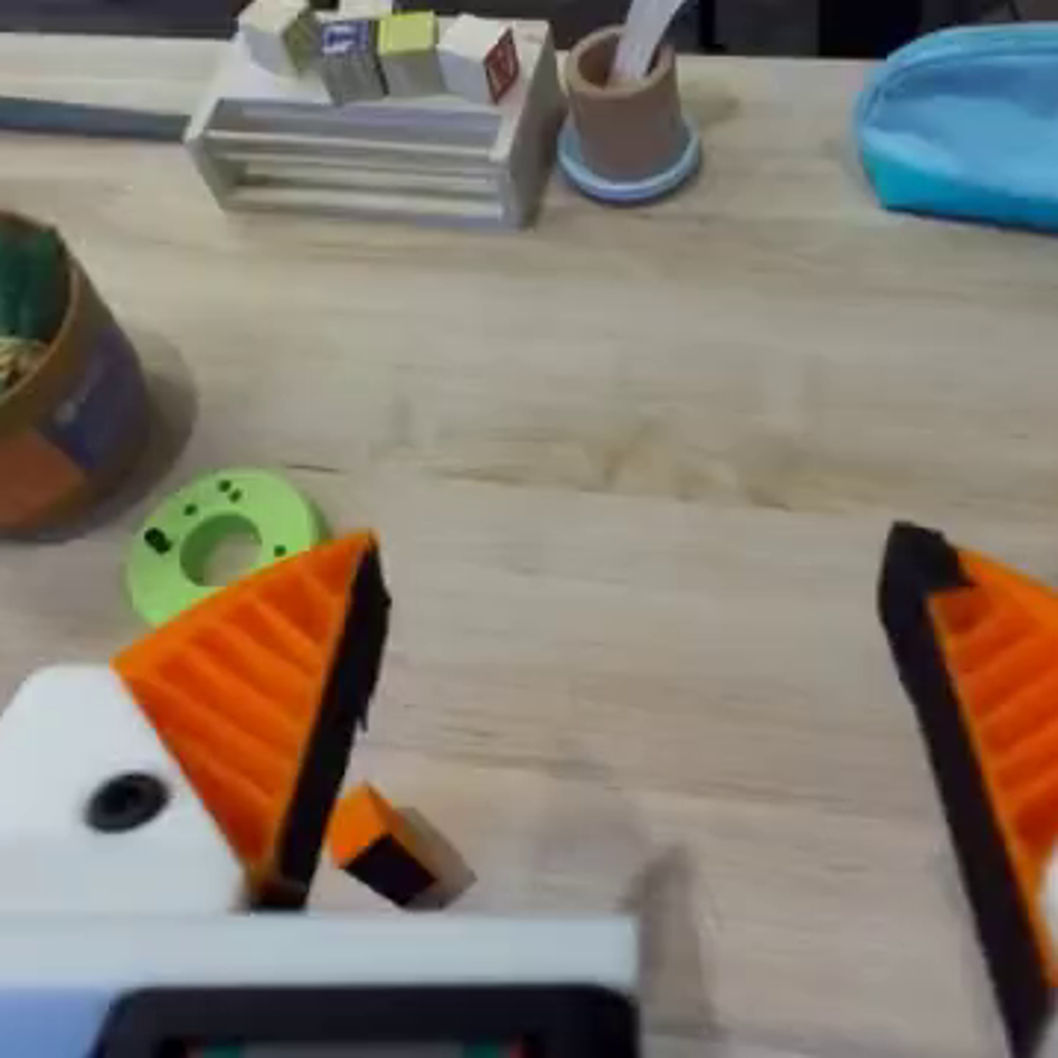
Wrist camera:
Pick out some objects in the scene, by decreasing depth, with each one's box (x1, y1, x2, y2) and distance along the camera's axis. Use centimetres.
- blue saucer: [557, 118, 701, 203]; 60.0 cm
- white wooden crate: [186, 21, 563, 227]; 59.8 cm
- wooden letter block: [318, 21, 386, 106]; 56.9 cm
- small terracotta pot: [563, 27, 690, 183]; 56.8 cm
- wooden letter block: [377, 12, 445, 97]; 56.5 cm
- wooden letter block: [439, 15, 519, 103]; 55.2 cm
- green plastic ring: [124, 469, 324, 625]; 49.2 cm
- orange and black block: [327, 784, 442, 908]; 35.7 cm

